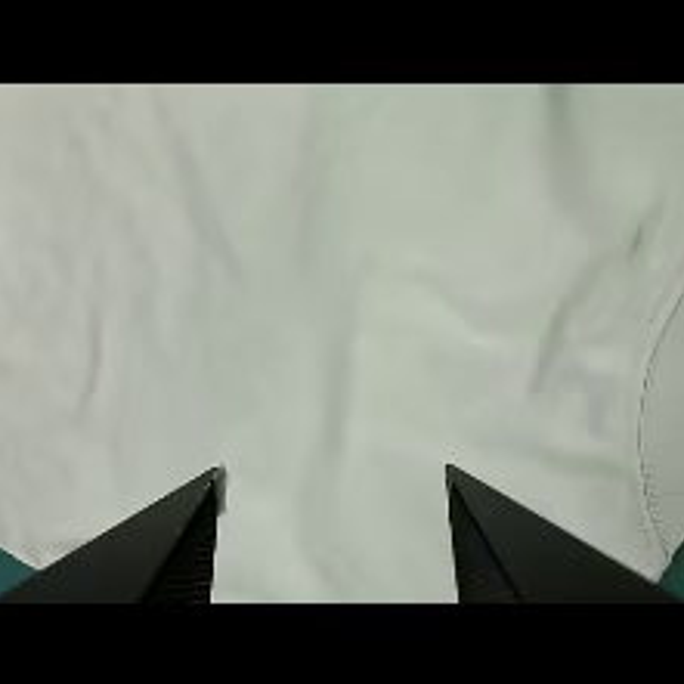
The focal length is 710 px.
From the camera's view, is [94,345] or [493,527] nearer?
[493,527]

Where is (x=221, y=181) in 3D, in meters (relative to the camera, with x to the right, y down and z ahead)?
(-0.059, -0.079, 0.351)

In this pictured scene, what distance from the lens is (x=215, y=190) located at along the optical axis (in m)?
0.352

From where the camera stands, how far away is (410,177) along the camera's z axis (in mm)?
324

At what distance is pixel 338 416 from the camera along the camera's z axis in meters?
0.334

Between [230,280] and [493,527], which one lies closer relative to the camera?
[493,527]

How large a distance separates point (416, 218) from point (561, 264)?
0.065m

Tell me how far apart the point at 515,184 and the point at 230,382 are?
6.30 inches

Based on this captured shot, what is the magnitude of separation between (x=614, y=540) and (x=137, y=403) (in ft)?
0.772

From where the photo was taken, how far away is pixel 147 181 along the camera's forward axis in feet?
1.190

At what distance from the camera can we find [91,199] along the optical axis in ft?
1.221

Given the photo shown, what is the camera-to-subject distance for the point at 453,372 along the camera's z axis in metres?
0.318

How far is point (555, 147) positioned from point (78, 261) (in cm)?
24.2

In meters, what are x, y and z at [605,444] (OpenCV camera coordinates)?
(0.107, 0.042, 0.296)

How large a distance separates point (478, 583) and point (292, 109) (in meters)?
0.257

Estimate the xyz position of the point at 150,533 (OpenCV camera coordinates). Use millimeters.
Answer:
(-35, 35, 125)

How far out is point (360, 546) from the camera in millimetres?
331

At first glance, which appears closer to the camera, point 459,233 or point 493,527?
point 493,527

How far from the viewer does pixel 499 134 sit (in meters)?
0.312

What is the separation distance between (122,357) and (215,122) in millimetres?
129

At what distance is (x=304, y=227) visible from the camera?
338 mm
